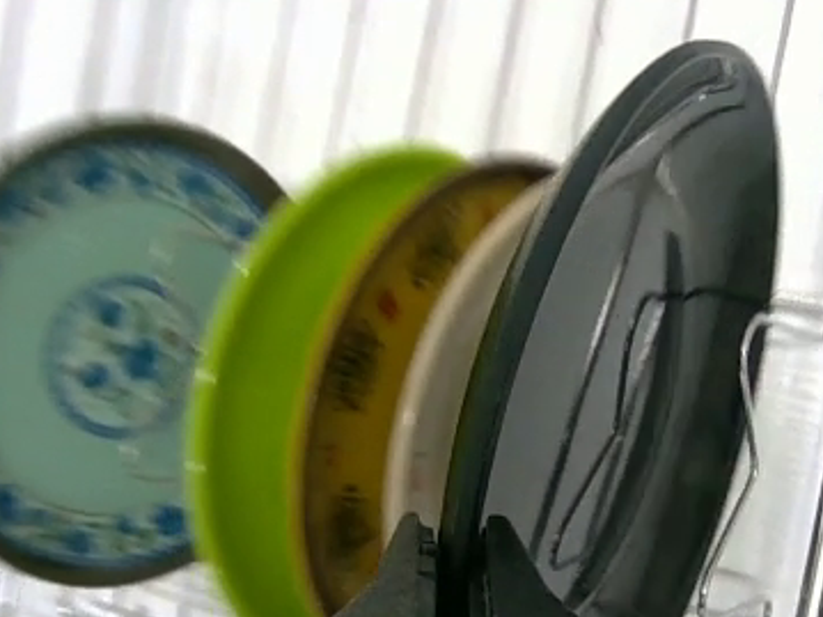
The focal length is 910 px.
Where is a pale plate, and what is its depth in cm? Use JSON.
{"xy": [65, 386], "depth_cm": 27.6}
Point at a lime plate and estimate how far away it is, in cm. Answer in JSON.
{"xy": [251, 443], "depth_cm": 20.8}
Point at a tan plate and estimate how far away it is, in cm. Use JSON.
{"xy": [365, 414], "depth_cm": 21.3}
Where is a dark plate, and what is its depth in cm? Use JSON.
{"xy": [636, 329], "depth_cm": 19.7}
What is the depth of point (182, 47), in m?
0.373
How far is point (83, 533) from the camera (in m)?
0.283
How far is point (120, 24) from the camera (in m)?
0.383
